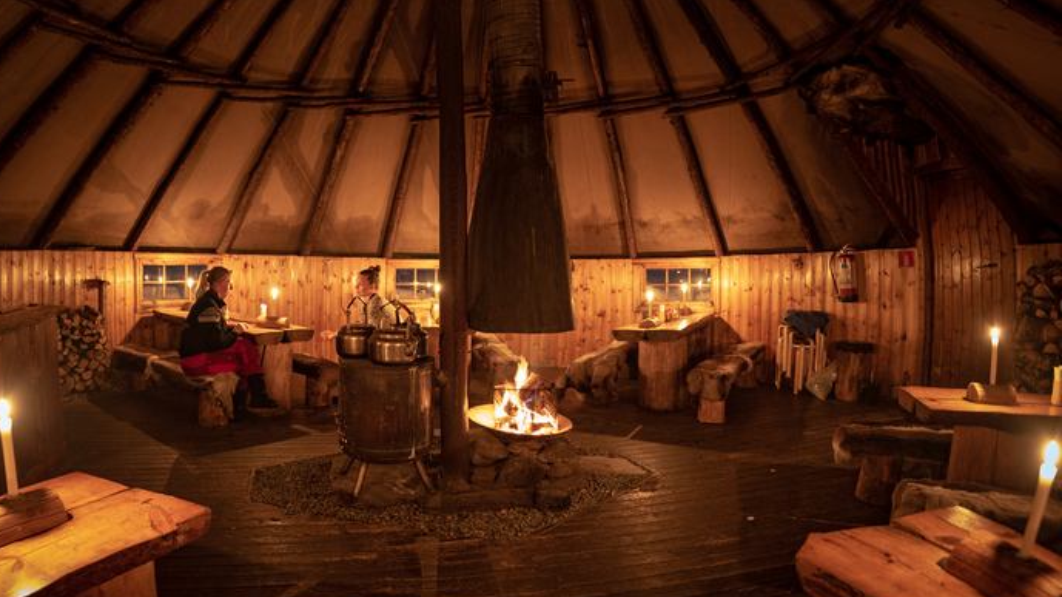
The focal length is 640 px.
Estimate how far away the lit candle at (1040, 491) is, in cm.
204.7
